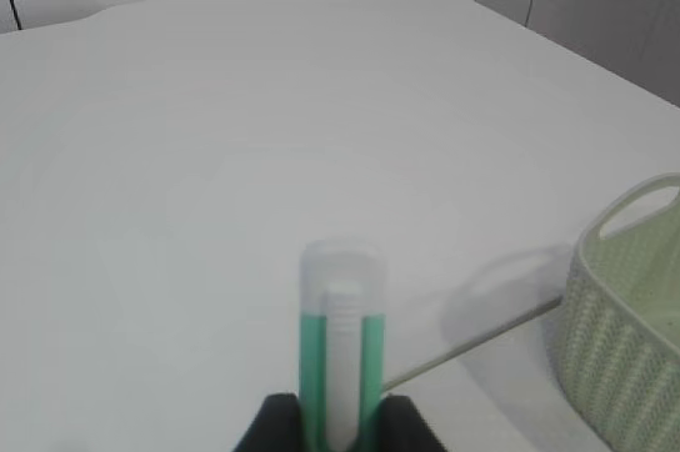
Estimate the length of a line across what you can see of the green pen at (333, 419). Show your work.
Actual span ≈ 1.3 cm
Edges: (304, 419), (374, 420)
Span in the image = √((374 - 304)² + (420 - 419)²) = 70 px
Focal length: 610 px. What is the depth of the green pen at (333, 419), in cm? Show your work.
Depth = focal length × actual span / span in the image = 610 × 1.3 / 70 = 11.3 cm
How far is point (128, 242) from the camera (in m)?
0.425
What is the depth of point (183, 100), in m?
0.568
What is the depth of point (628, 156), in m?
0.522
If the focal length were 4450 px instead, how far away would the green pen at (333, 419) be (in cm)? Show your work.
Depth = focal length × actual span / span in the image = 4450 × 1.3 / 70 = 82.6 cm
